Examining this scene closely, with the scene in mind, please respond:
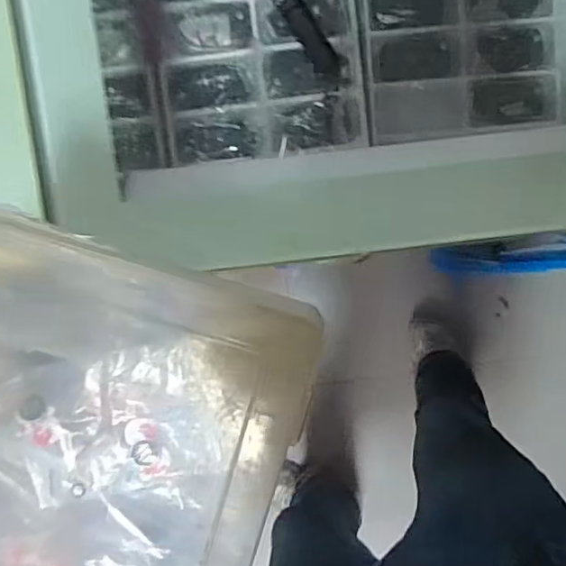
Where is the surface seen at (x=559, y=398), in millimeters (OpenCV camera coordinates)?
(627, 263, 1251)

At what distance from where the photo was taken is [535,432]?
126.0 centimetres

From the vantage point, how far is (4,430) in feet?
0.812

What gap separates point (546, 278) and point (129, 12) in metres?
1.014

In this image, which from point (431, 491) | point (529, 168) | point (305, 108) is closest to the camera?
point (529, 168)

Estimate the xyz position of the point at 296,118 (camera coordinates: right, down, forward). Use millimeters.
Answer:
(15, -139, 503)

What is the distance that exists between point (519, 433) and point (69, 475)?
1.225 m

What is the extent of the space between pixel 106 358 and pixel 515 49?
45.4 cm

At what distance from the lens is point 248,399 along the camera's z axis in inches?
9.37

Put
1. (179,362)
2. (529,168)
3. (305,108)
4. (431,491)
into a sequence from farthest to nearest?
(431,491) → (305,108) → (529,168) → (179,362)

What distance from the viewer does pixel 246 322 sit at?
0.768 feet

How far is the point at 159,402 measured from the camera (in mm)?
243

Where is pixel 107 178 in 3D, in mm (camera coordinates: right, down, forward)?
(-105, -63, 370)

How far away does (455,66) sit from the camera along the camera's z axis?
51.0cm

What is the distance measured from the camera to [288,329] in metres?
0.233

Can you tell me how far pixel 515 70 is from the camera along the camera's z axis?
1.672 feet

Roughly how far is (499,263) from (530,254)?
0.180 ft

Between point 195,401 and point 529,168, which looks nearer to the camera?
point 195,401

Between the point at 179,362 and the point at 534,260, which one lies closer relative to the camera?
the point at 179,362

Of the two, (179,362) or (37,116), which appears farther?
(37,116)

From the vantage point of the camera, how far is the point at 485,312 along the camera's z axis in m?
1.211

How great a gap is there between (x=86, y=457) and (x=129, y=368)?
0.043 metres

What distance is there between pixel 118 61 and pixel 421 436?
0.581 metres
